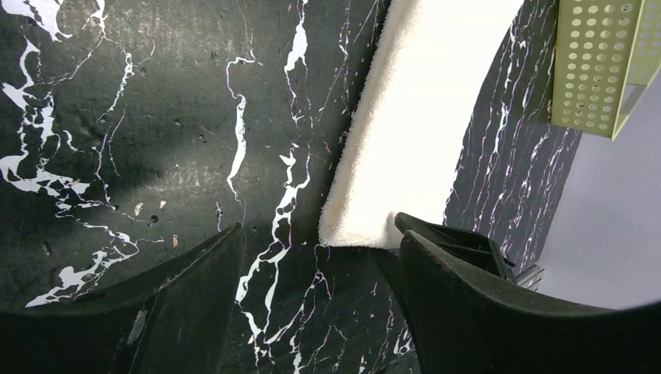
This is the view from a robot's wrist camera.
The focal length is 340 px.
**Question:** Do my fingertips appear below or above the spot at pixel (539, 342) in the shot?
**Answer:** Above.

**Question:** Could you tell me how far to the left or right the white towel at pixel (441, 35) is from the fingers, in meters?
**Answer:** Right by 0.091 meters.

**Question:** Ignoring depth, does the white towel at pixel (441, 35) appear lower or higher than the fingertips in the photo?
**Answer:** Higher.

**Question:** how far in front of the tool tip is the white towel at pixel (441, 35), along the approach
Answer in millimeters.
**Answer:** Roughly 175 millimeters.

